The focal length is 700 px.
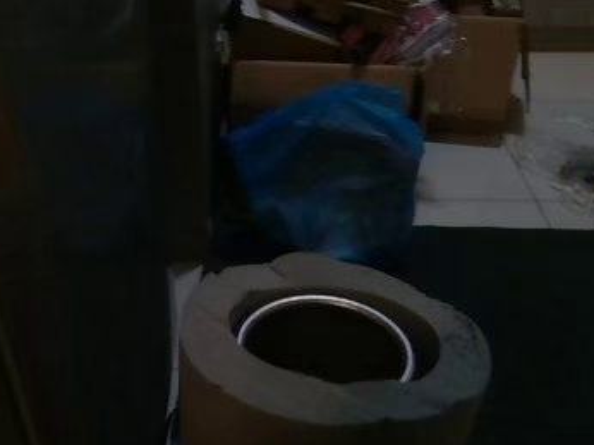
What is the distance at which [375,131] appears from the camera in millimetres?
1314

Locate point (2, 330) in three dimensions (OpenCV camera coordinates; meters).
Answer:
(-0.238, 0.087, 0.538)

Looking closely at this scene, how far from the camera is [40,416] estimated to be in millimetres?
599

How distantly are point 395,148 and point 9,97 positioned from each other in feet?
3.108

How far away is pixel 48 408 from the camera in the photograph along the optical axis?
599 millimetres

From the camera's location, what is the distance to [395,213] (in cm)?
136.8

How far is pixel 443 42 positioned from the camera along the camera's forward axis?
4.885 ft

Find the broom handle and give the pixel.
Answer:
(332, 426)

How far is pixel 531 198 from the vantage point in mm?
1639

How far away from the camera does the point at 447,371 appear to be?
67mm

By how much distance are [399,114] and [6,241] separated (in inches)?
37.42

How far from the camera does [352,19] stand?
146.0 centimetres

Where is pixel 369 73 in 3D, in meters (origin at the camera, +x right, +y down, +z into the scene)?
(0.138, -0.289, 1.399)
